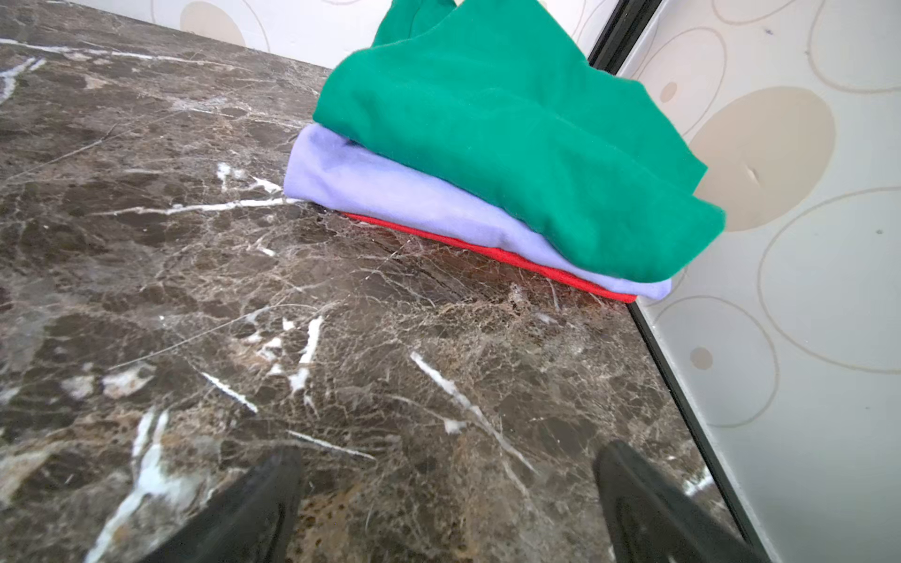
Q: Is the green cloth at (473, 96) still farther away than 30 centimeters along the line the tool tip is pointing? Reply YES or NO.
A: NO.
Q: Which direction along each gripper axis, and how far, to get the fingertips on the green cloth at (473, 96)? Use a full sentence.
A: The TCP reaches the green cloth at (473, 96) after a tool-frame translation of 1.3 centimeters to the right, 9.5 centimeters up and 15.0 centimeters forward.
